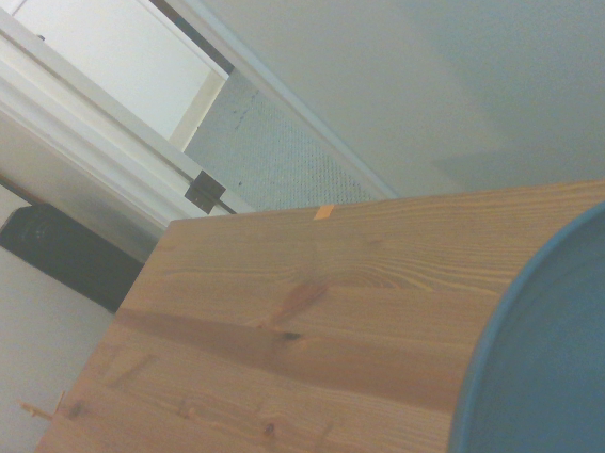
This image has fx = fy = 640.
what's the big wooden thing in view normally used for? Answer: putting things on
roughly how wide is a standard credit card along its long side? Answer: A standard credit card is about 85.6 mm along its long side.
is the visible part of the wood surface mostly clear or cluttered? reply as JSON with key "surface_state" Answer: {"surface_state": "mostly clear"}
Guess how far the spot at pixel column 317, row 197 is from the lens. Answer: Close to 216.2 cm.
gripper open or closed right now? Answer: can't tell, no fingers visible
I'm wondering how far the spot at pixel column 362, row 352 is from the table near column 289, row 333. Answer: Looks like 9.0 cm.
